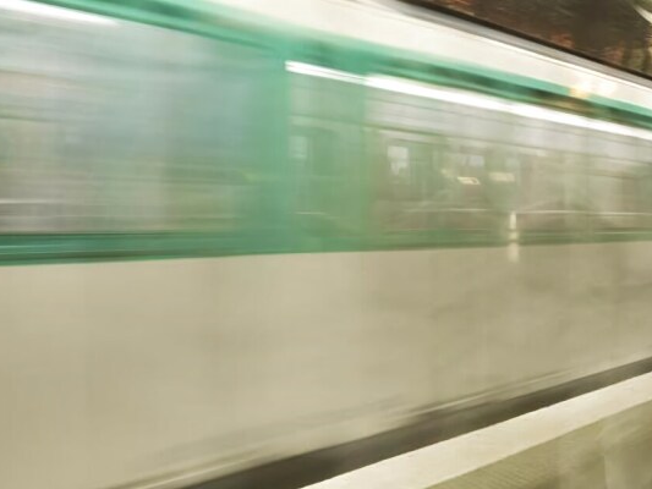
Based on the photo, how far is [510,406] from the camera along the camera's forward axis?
421 cm

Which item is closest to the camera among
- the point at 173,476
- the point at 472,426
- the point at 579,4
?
the point at 173,476

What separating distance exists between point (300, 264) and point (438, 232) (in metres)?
0.88

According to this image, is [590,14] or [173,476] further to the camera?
[590,14]

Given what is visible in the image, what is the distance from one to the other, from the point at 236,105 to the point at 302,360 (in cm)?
103

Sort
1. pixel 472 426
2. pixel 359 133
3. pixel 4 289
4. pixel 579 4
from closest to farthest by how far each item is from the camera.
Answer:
pixel 4 289, pixel 359 133, pixel 472 426, pixel 579 4

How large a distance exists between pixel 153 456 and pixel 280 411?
0.57 m

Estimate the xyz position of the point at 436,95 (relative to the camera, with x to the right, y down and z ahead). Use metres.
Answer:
(0.51, -0.69, 3.66)

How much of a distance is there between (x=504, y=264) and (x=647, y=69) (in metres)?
2.44

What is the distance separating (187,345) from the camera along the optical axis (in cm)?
275

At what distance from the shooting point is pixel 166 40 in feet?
8.74

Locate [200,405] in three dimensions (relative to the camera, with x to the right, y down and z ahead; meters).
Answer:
(-0.45, 0.57, 2.80)

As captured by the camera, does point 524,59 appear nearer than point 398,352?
No

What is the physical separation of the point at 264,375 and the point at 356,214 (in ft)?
2.57

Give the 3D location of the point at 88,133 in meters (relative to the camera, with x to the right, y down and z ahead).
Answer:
(-0.75, -0.35, 2.47)

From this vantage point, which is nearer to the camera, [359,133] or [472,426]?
[359,133]

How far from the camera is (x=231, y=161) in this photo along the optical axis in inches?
112

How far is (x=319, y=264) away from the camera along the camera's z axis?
3.17 meters

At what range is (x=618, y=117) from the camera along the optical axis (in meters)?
5.09

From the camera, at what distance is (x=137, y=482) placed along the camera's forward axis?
2610 mm

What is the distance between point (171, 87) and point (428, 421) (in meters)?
1.97

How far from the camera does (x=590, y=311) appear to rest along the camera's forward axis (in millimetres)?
4894

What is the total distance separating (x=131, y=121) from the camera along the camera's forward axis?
8.43ft
